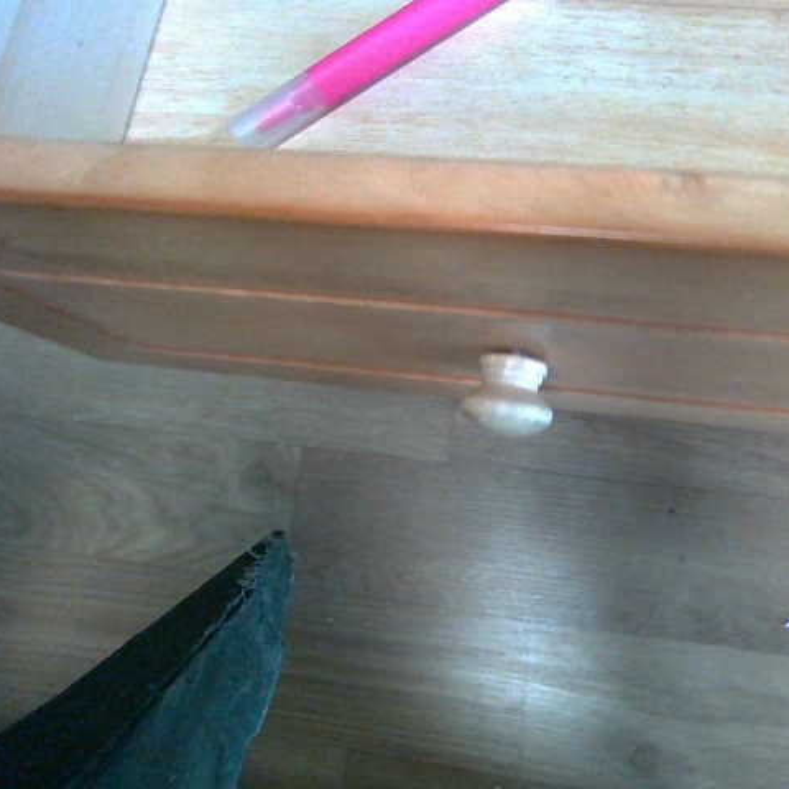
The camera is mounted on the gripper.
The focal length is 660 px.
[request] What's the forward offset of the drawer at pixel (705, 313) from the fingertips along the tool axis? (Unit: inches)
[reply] 1.8 in from the fingertips.
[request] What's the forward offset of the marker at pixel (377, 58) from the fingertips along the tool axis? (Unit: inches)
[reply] 7.7 in from the fingertips.
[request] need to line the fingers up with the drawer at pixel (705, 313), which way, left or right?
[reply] Right, no doubt.
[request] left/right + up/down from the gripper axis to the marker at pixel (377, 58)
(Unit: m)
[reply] You'd move 0.051 m to the left and 0.060 m up.
